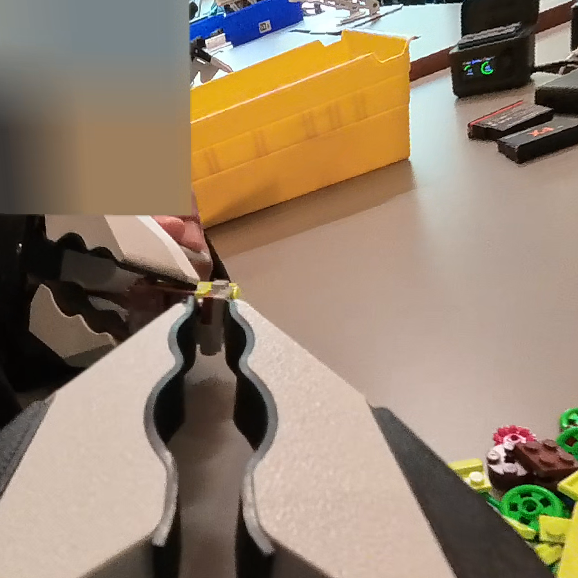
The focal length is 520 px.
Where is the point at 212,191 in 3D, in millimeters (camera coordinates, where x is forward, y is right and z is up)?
(510, -79, 92)

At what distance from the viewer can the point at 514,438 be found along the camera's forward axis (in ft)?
0.729

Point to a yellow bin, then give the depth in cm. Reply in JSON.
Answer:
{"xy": [296, 126], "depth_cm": 49.4}

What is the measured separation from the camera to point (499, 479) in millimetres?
204

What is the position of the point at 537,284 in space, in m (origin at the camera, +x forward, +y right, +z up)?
(0.316, 0.134, 0.000)

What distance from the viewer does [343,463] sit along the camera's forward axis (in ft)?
0.268

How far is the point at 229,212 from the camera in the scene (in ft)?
1.728

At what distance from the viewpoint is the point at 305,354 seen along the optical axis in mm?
109

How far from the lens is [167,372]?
0.099 metres

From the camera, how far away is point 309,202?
514mm

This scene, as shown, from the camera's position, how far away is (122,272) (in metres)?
0.229
